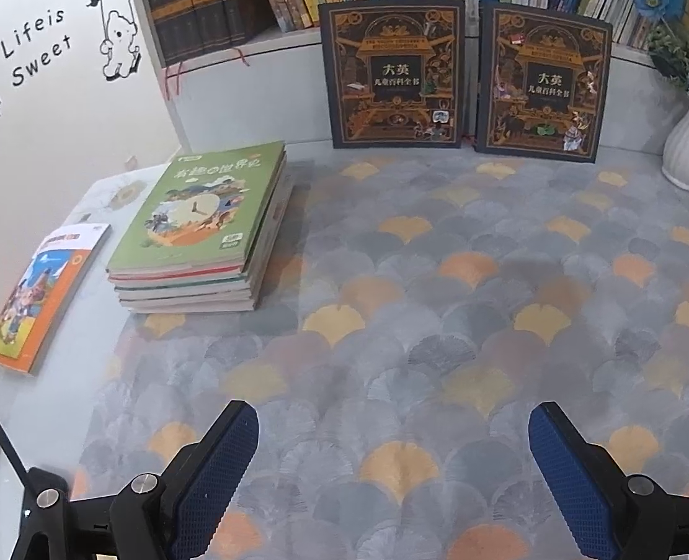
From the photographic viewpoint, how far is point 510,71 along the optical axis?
444 millimetres

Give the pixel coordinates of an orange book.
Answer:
[43,296]

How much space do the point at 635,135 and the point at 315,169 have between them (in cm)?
56.3

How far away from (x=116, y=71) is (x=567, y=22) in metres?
2.155

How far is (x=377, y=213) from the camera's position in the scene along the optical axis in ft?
1.494

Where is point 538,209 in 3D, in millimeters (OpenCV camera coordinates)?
(238, -91, 424)

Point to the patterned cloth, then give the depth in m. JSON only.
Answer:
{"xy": [456, 322], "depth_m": 0.334}

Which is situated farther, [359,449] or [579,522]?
[359,449]

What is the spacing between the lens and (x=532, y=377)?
0.934ft

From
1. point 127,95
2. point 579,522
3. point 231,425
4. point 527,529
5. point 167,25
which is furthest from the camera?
point 127,95

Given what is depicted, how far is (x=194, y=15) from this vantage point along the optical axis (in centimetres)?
47.3

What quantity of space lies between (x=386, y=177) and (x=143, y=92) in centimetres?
209.7

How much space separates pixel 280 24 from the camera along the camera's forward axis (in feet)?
1.687

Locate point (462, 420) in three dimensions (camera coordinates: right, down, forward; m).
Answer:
(0.091, 0.109, 0.274)

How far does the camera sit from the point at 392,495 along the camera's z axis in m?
0.244

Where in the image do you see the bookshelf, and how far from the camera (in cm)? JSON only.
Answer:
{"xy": [283, 54], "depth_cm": 51.3}

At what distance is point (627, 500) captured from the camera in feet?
0.184

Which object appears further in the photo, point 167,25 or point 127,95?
point 127,95

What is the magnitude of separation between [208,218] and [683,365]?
51.1cm

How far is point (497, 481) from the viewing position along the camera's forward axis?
235mm
